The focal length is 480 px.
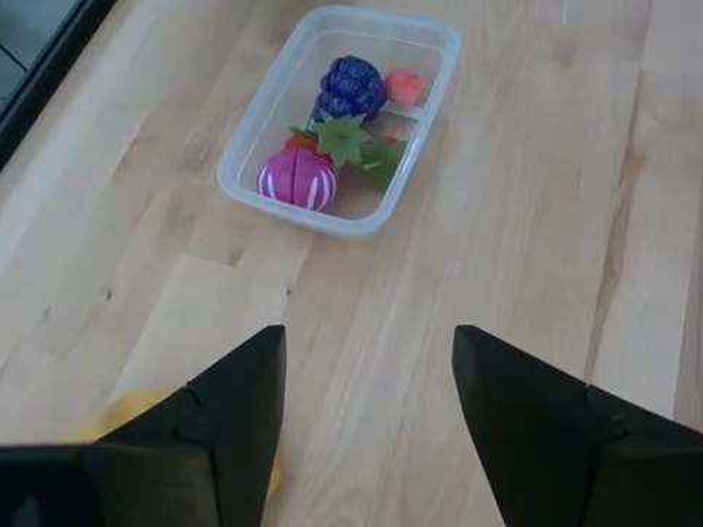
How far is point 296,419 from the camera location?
29.1 centimetres

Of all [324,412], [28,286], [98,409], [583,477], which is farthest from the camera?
[28,286]

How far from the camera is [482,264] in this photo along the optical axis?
314 millimetres

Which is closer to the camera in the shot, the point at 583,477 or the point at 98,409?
the point at 583,477

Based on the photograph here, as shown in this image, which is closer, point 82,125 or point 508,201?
point 508,201

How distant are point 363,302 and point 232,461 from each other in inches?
9.86

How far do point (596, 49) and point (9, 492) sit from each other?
1.437 ft

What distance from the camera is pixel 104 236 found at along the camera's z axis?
0.37 meters

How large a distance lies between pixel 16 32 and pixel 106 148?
6.839 feet

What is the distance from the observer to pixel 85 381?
0.32 m

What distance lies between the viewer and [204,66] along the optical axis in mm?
424

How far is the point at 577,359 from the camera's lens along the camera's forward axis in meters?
0.28

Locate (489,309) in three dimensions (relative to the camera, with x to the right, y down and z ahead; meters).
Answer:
(0.087, 0.029, 0.302)

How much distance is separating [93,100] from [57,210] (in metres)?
0.12

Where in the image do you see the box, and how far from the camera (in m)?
[422,43], 0.343 m

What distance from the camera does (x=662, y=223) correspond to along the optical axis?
309 mm

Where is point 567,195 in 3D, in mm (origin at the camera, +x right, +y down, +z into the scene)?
(145, -46, 325)

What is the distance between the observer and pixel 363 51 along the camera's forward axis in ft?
1.19
